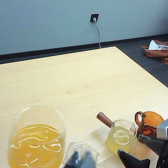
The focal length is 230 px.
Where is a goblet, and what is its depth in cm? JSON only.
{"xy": [36, 149], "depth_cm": 29.0}
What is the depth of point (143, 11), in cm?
282.7
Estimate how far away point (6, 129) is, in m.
0.523
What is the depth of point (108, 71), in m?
0.819
